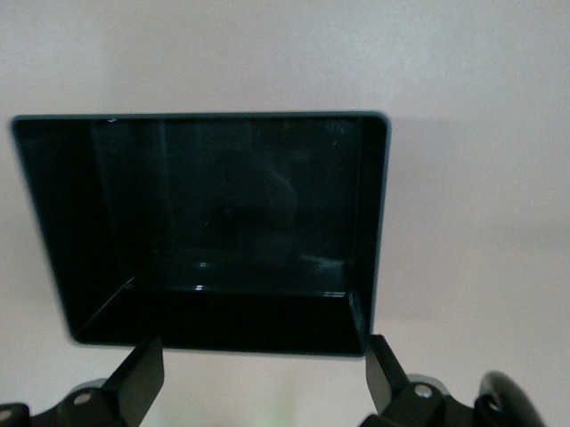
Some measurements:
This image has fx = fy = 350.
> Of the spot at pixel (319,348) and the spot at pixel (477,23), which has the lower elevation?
the spot at pixel (477,23)
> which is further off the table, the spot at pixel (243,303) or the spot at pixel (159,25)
the spot at pixel (243,303)
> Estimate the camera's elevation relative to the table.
0.388 m
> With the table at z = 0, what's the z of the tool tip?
0.256 m
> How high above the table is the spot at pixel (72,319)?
0.099 m
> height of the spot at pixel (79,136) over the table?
0.021 m
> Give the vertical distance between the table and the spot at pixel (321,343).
0.088 m
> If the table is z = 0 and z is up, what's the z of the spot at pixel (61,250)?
0.086 m
